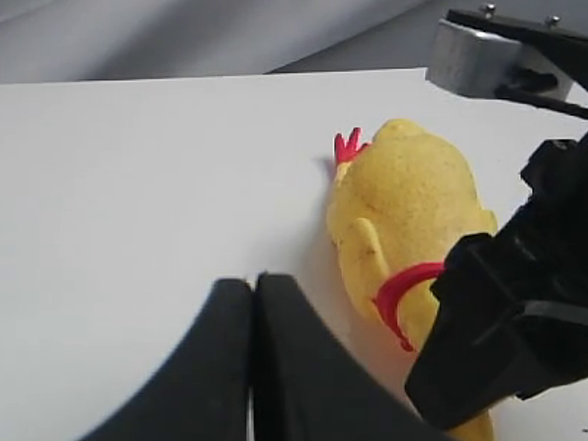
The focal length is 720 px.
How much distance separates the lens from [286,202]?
47.5 centimetres

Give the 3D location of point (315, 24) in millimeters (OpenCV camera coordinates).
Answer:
(25, -220, 799)

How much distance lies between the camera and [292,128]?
55.7 centimetres

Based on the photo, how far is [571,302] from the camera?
22.9 centimetres

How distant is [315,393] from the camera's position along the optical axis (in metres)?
0.08

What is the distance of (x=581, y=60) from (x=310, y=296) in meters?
0.21

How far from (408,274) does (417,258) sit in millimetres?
11

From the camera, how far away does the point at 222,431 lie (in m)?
0.07

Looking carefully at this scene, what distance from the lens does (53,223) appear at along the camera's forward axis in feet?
1.51

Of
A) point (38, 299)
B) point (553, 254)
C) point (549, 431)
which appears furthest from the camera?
point (38, 299)

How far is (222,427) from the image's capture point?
73mm

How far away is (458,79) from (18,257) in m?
0.30

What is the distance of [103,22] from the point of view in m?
0.75

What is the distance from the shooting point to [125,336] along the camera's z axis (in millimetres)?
380

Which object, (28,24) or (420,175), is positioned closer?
(420,175)

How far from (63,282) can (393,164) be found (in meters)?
0.20

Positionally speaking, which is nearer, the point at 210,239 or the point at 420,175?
the point at 420,175

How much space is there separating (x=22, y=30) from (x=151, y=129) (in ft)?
0.92

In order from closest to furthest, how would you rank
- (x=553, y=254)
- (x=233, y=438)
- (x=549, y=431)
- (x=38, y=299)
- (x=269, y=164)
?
(x=233, y=438) → (x=553, y=254) → (x=549, y=431) → (x=38, y=299) → (x=269, y=164)

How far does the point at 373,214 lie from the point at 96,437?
0.977 ft

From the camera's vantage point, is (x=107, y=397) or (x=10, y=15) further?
(x=10, y=15)

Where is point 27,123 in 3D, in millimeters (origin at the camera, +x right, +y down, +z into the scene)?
(-216, -78, 570)

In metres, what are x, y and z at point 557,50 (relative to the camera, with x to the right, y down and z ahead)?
(0.086, -0.056, 0.239)
